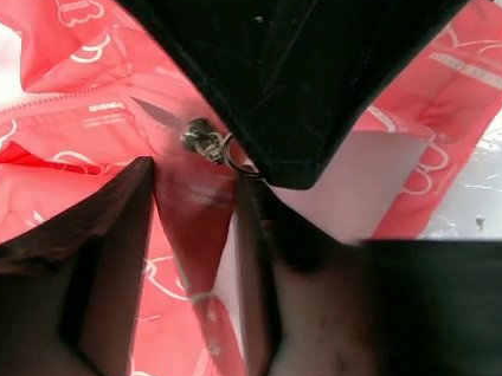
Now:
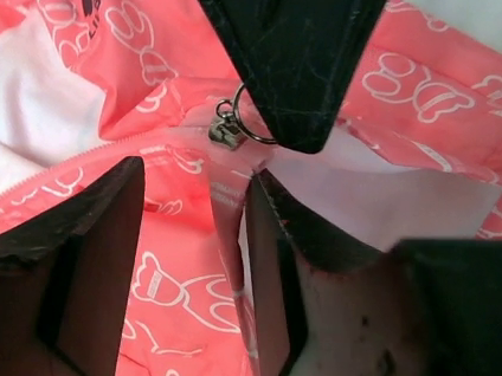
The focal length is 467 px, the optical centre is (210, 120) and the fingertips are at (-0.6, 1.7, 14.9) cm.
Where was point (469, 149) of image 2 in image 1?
[408, 101]
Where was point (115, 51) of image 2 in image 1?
out of view
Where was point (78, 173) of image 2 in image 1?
[11, 126]
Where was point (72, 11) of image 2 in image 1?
out of view
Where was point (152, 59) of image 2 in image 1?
out of view
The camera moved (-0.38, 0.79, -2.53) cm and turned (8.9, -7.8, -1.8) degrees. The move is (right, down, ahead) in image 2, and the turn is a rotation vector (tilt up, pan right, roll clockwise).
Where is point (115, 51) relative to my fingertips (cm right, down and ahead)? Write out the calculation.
In image 1: out of view, so can't triangulate
Depth by eye ≈ 33.4 cm
Right of the camera = (x − centre x) × depth ÷ focal length = (115 − 210) × 33.4 ÷ 467 = -6.8 cm
Down from the camera = (y − centre y) × depth ÷ focal length = (51 − 120) × 33.4 ÷ 467 = -4.9 cm
Offset = (right, down, depth) − fingertips = (-6.8, -4.9, 33.4) − (-0.6, 1.7, 14.9) = (-6.2, -6.6, 18.5) cm
Between the fingers? no
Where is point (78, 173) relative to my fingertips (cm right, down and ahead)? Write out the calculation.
In image 1: (11, 126)
Lens distortion: small
With the camera's turn undone = (11, 126) rotated by (-8.9, 7.8, 1.8) degrees = (79, 192)
Parallax in y = 192 − 173 = 19 px
Pixels from centre = 192 − 120 = 72 px
Depth = (focal length × move down − pixels from centre × move ahead) ÷ parallax = (467 × 0.79 − 72 × (-2.53)) ÷ 19 = (368.93 − (-182.16)) ÷ 19 = 551.09 ÷ 19 = 29.0 cm
Right of the camera = (x − centre x) × depth ÷ focal length = (78 − 210) × 29.0 ÷ 467 = -8.2 cm
Down from the camera = (y − centre y) × depth ÷ focal length = (173 − 120) × 29.0 ÷ 467 = 3.3 cm
Offset = (right, down, depth) − fingertips = (-8.2, 3.3, 29.0) − (-0.6, 1.7, 14.9) = (-7.6, 1.6, 14.1) cm
Between the fingers? no
